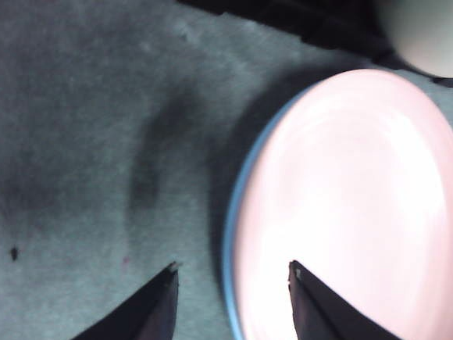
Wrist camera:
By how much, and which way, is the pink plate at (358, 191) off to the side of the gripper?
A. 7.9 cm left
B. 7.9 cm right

B. 7.9 cm right

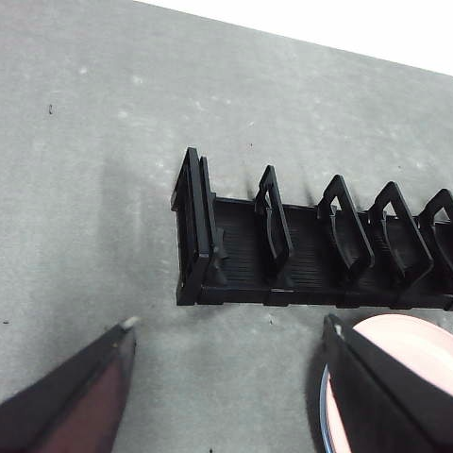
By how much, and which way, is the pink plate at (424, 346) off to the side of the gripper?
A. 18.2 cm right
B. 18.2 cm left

A. 18.2 cm right

